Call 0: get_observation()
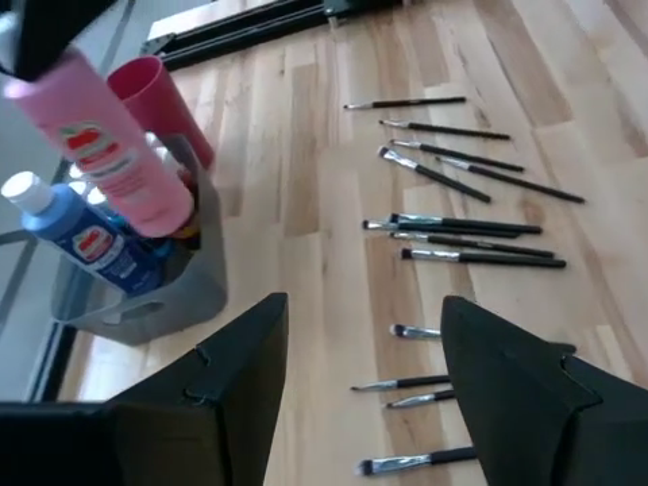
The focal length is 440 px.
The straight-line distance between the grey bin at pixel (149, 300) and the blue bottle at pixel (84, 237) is 8.0 cm.
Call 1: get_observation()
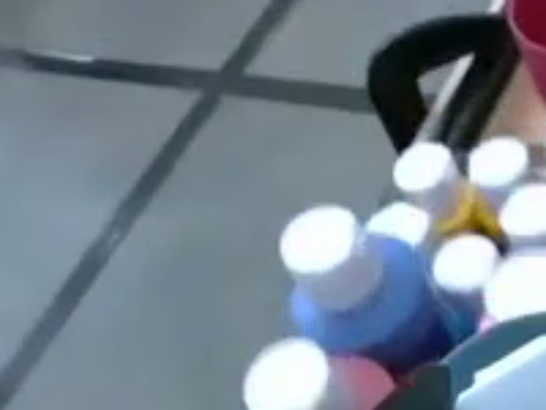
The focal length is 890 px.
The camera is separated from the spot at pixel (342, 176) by 184.9 cm.
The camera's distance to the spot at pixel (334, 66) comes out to 210.4 cm.
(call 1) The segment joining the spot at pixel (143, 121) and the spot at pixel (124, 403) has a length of 81.8 cm.
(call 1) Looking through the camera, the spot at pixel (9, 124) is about 259.2 cm away.
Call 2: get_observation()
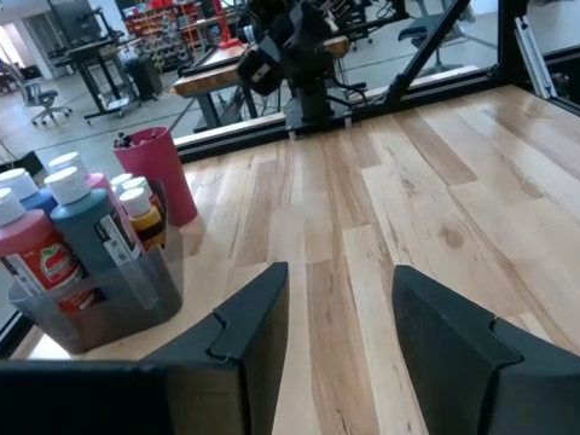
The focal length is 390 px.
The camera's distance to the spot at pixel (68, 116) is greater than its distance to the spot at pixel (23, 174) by 499.2 cm.
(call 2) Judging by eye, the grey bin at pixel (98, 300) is 36.9 cm from the camera.
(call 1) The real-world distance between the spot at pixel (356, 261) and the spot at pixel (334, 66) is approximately 185.5 cm.
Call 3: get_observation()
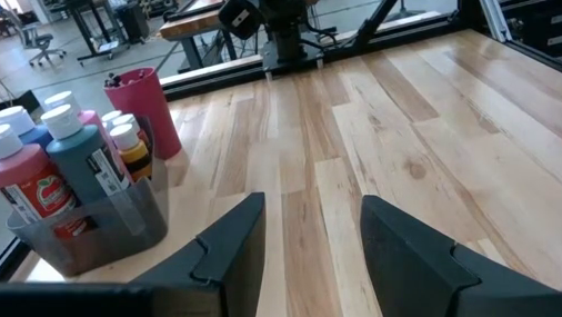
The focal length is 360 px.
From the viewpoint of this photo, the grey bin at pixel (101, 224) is 36.0 cm away.
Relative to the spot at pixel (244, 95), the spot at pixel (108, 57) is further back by 441.6 cm.
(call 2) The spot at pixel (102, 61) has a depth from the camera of 486.6 cm.
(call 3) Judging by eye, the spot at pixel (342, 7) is 397.4 cm from the camera.
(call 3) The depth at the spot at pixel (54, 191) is 34.4 cm.
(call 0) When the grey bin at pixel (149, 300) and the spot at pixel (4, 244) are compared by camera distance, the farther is the spot at pixel (4, 244).
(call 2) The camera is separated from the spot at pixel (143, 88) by 521.2 cm.
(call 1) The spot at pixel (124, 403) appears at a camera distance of 172.3 cm.
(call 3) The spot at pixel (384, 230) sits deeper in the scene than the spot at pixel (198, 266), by 2.1 cm.
